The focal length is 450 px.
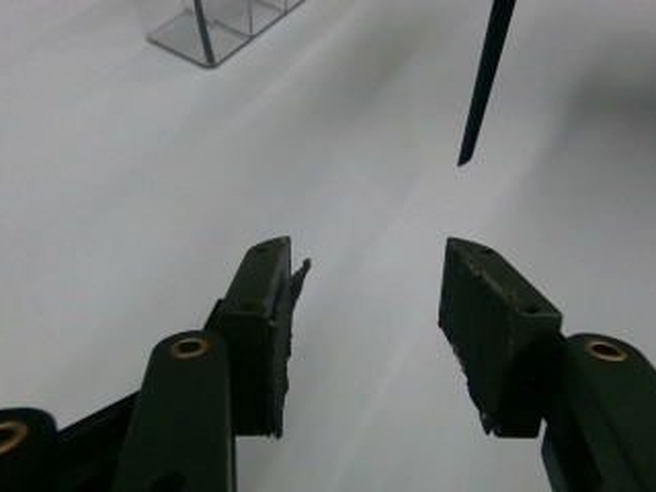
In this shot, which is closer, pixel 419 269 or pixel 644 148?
pixel 419 269

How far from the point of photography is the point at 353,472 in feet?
0.540

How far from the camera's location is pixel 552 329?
0.234 feet

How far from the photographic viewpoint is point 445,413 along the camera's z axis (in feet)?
0.587

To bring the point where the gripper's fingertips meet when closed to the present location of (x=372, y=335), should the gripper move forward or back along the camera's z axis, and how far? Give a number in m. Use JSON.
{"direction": "forward", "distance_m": 0.082}

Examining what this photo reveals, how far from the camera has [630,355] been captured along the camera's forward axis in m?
0.066

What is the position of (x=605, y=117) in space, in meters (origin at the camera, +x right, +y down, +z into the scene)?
(0.182, -0.084, 0.288)

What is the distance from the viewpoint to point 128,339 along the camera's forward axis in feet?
0.609

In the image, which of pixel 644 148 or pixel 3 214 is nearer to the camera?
pixel 3 214

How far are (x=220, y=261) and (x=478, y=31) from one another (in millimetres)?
266

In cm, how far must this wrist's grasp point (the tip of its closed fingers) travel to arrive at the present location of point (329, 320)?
8.9

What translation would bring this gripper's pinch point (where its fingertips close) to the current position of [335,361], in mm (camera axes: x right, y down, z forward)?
(-8, 42, 74)

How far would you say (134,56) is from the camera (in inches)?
11.27

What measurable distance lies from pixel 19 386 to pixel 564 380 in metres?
0.192

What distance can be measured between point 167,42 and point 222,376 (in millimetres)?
291

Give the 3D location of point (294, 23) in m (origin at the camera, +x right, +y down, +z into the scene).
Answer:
(-0.025, -0.161, 0.320)

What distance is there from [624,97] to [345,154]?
20.7 cm

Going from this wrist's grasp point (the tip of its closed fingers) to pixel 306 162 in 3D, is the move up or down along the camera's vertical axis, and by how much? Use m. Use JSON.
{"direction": "up", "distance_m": 0.053}

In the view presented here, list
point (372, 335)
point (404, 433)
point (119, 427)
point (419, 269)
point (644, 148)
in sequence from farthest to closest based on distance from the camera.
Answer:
point (644, 148) → point (419, 269) → point (372, 335) → point (404, 433) → point (119, 427)

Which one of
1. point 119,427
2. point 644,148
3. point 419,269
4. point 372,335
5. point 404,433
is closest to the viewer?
point 119,427

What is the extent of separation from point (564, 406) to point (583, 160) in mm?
242

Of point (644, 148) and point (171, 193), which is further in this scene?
point (644, 148)

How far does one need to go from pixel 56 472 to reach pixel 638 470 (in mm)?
69

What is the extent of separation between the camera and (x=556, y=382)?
0.232 feet

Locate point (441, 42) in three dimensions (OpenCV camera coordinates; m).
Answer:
(0.083, -0.148, 0.321)

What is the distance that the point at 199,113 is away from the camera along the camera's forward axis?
26.2 centimetres

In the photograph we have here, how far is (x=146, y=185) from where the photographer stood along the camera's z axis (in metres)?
0.230
